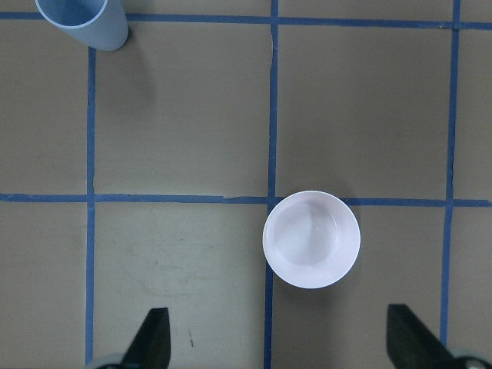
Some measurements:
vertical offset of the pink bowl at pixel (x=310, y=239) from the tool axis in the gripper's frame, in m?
Move 0.048 metres down.
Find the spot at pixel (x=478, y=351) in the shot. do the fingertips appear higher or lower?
In the shot, the fingertips appear higher than the spot at pixel (x=478, y=351).
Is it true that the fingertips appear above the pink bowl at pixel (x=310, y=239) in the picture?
No.
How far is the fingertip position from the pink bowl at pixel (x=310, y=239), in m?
It measures 0.318 metres.
